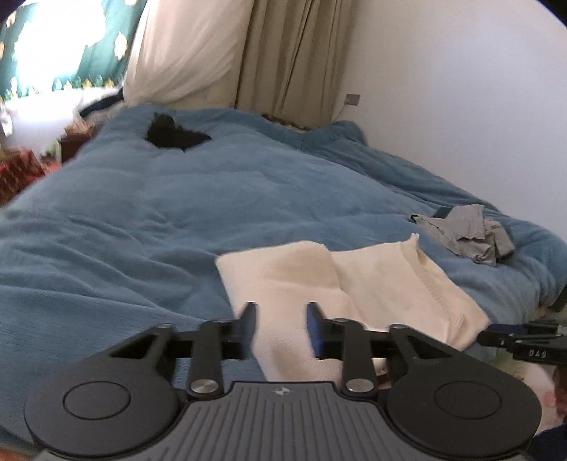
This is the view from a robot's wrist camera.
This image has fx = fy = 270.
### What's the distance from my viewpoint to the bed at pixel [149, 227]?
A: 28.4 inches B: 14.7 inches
B: 14.7 inches

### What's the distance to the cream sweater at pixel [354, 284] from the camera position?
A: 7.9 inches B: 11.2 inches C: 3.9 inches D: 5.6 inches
B: 11.2 inches

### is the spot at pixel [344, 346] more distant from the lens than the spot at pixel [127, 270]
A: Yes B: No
B: No

